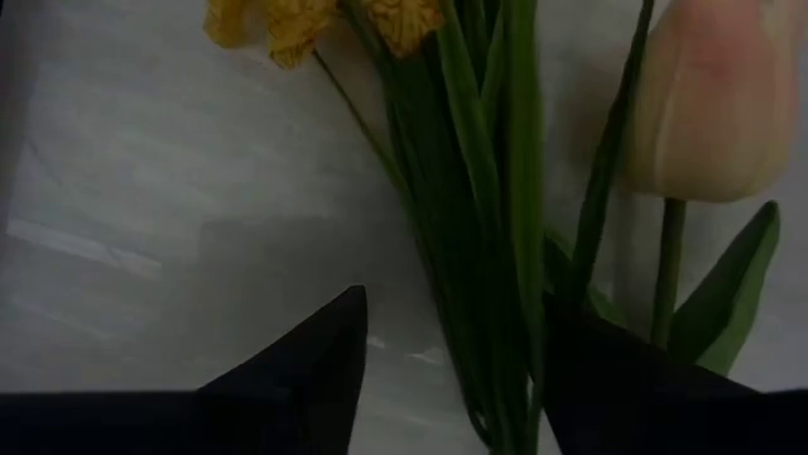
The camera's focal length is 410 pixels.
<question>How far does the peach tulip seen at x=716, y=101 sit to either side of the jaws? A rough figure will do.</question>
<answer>6 cm right</answer>
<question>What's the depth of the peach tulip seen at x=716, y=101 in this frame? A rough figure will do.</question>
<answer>9 cm</answer>
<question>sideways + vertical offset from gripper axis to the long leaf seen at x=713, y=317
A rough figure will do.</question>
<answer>7 cm right and 0 cm down</answer>
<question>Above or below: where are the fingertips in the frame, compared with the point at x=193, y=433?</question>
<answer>above</answer>
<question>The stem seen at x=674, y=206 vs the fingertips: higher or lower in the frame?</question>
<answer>higher</answer>
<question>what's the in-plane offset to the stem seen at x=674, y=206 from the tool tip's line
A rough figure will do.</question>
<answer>6 cm right and 2 cm up</answer>
